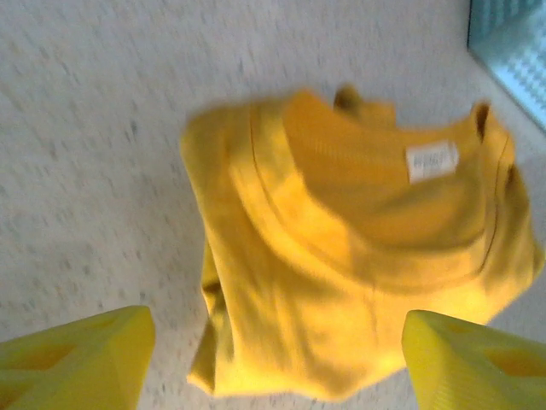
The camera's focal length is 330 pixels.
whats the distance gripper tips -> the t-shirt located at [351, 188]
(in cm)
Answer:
8
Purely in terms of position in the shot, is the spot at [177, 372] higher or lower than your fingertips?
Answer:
lower
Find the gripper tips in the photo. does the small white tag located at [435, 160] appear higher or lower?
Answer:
higher
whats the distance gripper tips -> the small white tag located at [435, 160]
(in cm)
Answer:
15
